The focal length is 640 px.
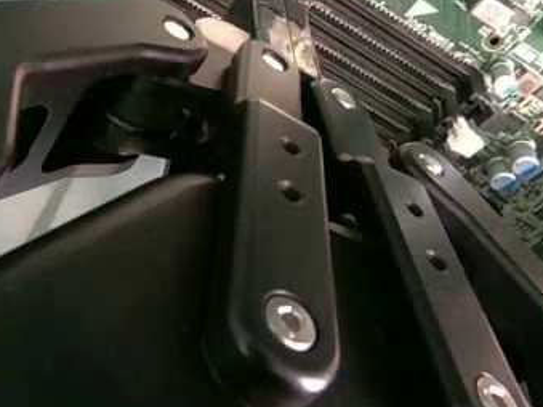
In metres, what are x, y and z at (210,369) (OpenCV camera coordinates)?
(-0.007, 0.017, 0.069)

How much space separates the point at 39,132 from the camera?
96mm

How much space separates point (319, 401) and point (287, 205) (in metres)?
0.026

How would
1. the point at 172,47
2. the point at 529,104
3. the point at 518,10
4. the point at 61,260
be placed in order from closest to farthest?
the point at 61,260
the point at 172,47
the point at 518,10
the point at 529,104

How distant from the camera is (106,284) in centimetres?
7.0

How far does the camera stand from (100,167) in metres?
0.113

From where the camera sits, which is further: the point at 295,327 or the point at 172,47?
the point at 172,47

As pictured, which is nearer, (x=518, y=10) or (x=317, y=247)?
(x=317, y=247)

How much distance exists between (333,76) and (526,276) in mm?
101

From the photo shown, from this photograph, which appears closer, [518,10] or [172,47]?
[172,47]

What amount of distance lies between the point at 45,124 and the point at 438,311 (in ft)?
0.207

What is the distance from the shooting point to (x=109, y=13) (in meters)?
0.105

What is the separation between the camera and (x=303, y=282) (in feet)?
0.252

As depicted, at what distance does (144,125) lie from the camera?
0.114 metres

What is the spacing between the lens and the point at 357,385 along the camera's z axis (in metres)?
0.079

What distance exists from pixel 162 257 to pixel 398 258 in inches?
1.39

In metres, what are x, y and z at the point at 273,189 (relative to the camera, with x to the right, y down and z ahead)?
(0.000, -0.002, 0.088)

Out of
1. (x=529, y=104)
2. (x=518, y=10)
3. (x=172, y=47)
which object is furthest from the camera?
(x=529, y=104)

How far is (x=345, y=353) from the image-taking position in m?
0.082

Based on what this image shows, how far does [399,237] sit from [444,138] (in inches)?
4.20

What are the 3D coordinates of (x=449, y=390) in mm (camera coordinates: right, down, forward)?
(20, 21, 77)

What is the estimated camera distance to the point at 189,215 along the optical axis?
0.086m

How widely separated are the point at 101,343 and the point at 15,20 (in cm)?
5.2
